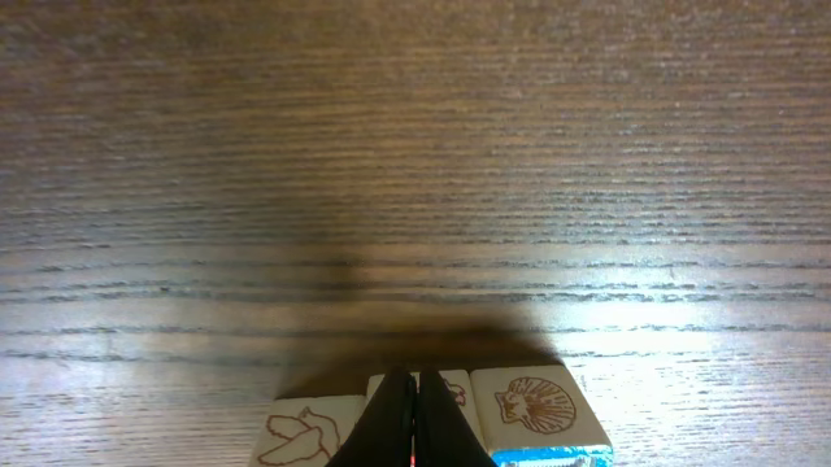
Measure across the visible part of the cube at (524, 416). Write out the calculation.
Real size ≈ 3.0 cm
Edge pixels: (479, 416), (594, 416)
Apparent size = 594 - 479 = 115 px
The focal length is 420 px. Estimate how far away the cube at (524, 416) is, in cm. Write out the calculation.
Depth = focal length × real size / apparent size = 420 × 3.0 / 115 = 11.0 cm
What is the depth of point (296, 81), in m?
0.099
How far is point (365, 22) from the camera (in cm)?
9.6
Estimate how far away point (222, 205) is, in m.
0.109
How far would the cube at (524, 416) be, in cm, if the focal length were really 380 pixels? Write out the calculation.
Depth = focal length × real size / apparent size = 380 × 3.0 / 115 = 9.9 cm
